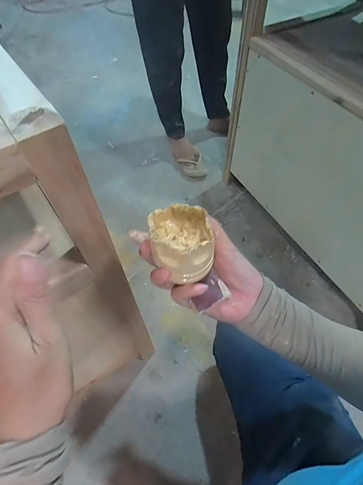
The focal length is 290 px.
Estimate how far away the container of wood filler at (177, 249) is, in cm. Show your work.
Opposite edges: (179, 203), (179, 284)
Real size: about 7.8 cm
Size in the image = 284 - 203 = 81 px
Distance from the camera = focal length * real size / size in the image = 290 * 7.8 / 81 = 27.9 cm
